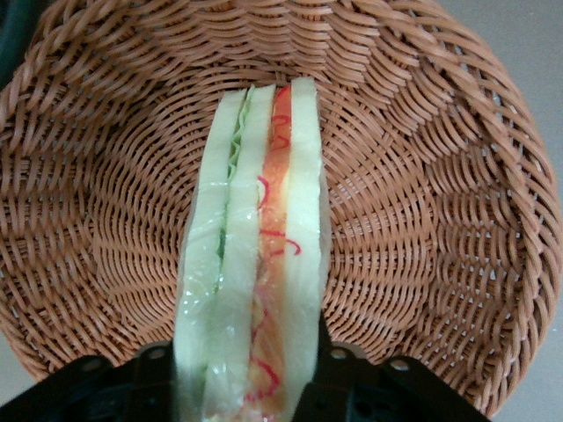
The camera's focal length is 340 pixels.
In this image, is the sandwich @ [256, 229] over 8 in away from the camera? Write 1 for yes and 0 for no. 0
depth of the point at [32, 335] 0.199 m from the camera.
